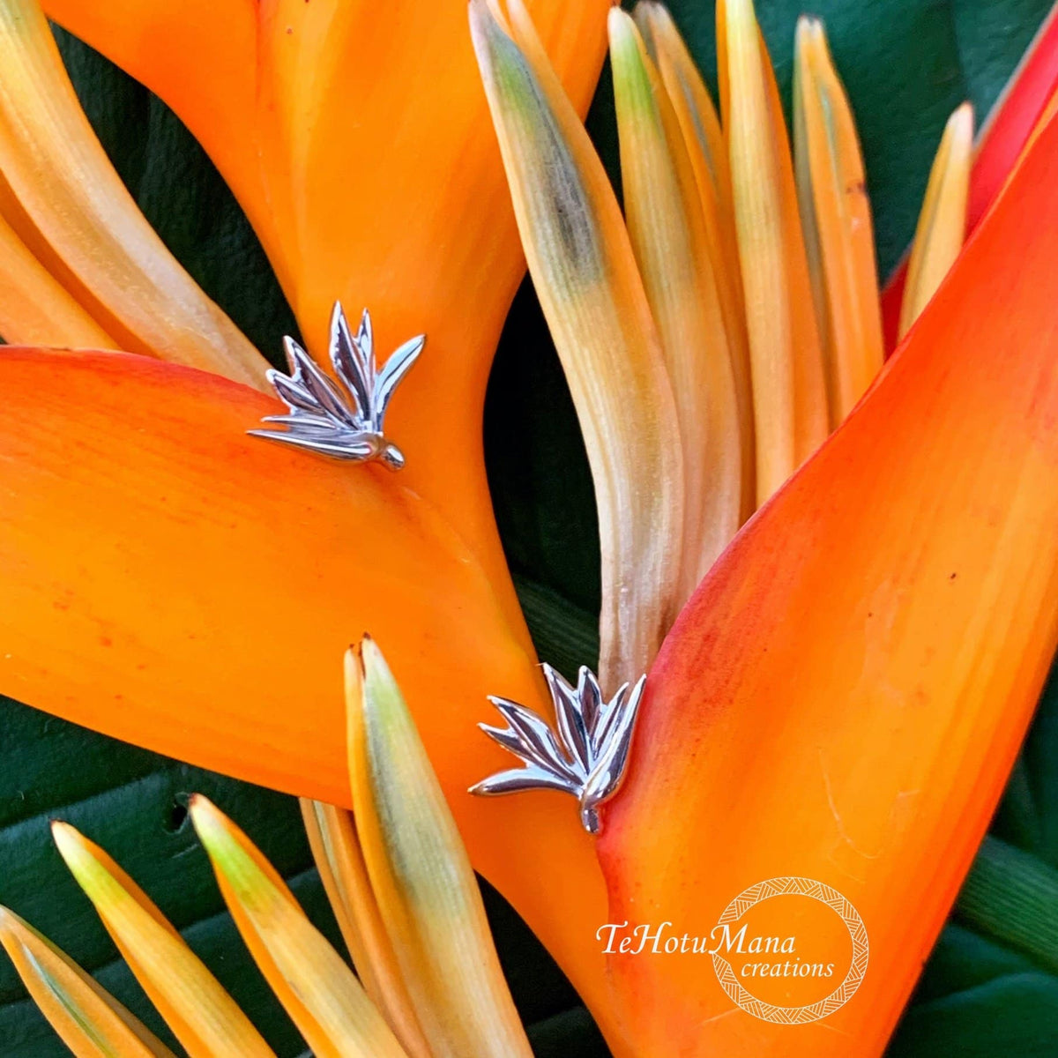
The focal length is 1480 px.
Which is farther away in this picture, pixel <898, 684> or pixel <532, 550>?
Answer: Pixel <532, 550>.
What distance is there between the silver flower-shaped earring located at <337, 406> and the pointed yellow petal located at <677, 300> in centimeters?
Answer: 2.4 centimeters.
What distance is the pointed yellow petal located at <677, 300> from the camera at in centimeters?
Answer: 10.0 centimeters.
Looking at this photo, what's the depth of the silver flower-shaped earring located at <337, 406> in centimeters?
Answer: 9.8 centimeters.
Pixel <529, 415> or pixel <797, 671>, farther from camera?
Answer: Pixel <529, 415>.
